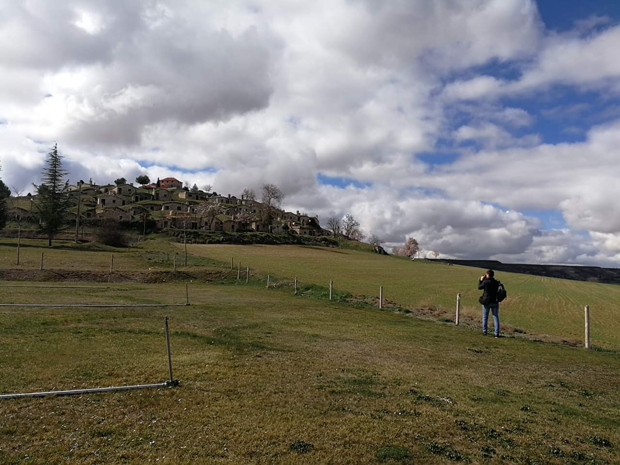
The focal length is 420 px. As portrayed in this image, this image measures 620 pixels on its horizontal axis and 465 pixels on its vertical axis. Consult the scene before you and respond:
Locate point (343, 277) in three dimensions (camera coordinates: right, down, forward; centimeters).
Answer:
(414, 566, 5238)

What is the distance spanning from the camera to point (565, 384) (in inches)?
446

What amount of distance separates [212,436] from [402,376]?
18.8ft

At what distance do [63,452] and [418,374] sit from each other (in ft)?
27.0

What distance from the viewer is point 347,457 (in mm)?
6270

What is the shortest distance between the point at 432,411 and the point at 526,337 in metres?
15.2

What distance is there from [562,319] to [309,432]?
30101 mm

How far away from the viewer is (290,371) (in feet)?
34.8

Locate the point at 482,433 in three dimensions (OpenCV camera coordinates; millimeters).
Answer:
(3006, 3513, 7320)

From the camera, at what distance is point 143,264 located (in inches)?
1989

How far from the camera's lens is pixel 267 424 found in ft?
23.8

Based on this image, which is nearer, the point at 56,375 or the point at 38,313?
the point at 56,375

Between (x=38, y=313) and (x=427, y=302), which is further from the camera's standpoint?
(x=427, y=302)

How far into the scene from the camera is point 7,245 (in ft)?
208

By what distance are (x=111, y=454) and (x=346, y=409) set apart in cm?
418

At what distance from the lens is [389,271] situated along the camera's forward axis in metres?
72.8

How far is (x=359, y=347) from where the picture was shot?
1479cm

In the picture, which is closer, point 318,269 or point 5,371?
point 5,371

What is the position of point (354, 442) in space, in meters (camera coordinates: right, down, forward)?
(0.72, 3.38, 6.74)

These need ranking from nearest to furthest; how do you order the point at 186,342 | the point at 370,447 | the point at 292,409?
the point at 370,447 → the point at 292,409 → the point at 186,342

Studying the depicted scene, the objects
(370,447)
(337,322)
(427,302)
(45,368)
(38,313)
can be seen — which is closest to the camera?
(370,447)

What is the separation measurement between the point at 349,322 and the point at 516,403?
12111mm

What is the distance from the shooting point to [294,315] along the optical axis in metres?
22.0
